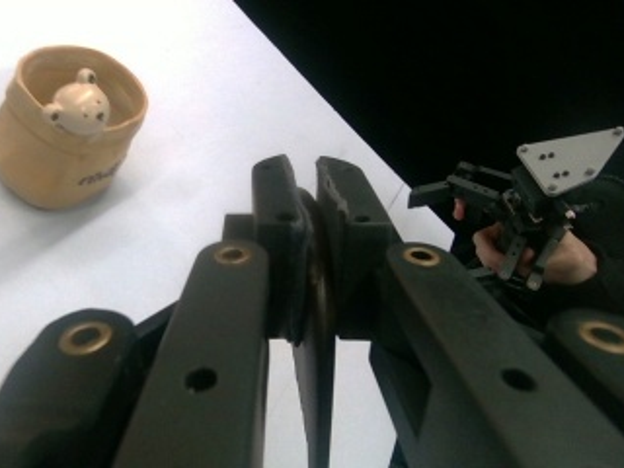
How much further from the lens than the surface at column 381, row 258 is the small tan fabric basket at column 61, row 131? Use a full sentence. -> The small tan fabric basket at column 61, row 131 is more remote from the camera than the surface at column 381, row 258 by 12.7 centimetres.
How much further from the lens than the surface at column 156, row 186 is the surface at column 381, row 192? Use a full sentence. -> The surface at column 381, row 192 is more remote from the camera than the surface at column 156, row 186 by 22.5 centimetres.
How much further from the lens than the surface at column 535, row 147 is the surface at column 617, row 32? Use a full sentence. -> The surface at column 617, row 32 is more remote from the camera than the surface at column 535, row 147 by 51.5 centimetres.
How much further from the lens than the surface at column 470, row 289 is the surface at column 96, row 160? Use a full sentence. -> The surface at column 96, row 160 is more remote from the camera than the surface at column 470, row 289 by 17.6 centimetres.
Give an estimate of the distance between the surface at column 617, row 32 and the small tan fabric basket at column 61, row 131. Use a full sentence. -> The direct distance between the surface at column 617, row 32 and the small tan fabric basket at column 61, row 131 works out to 104.8 centimetres.
